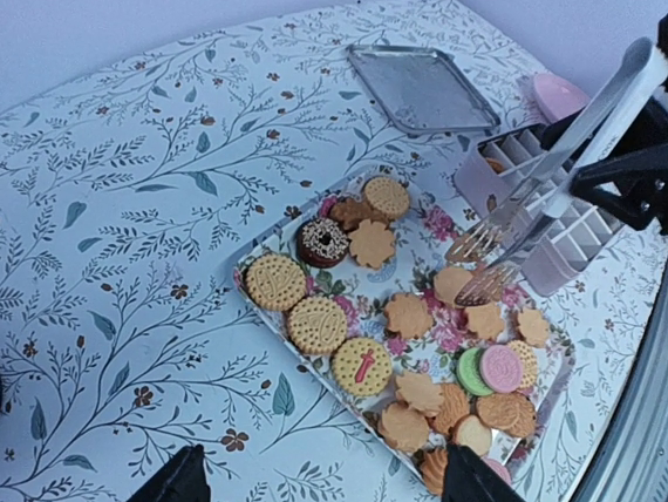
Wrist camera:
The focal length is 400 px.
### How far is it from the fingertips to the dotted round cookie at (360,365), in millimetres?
215mm, roughly.

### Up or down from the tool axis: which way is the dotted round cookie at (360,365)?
Go down.

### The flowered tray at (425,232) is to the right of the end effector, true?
Yes.

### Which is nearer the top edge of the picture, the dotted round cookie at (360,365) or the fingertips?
The dotted round cookie at (360,365) is nearer the top of the picture than the fingertips.

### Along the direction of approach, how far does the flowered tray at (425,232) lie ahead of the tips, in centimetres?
30.5cm or so.

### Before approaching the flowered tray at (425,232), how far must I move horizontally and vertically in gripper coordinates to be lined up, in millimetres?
Go 100mm to the right and 51mm down.

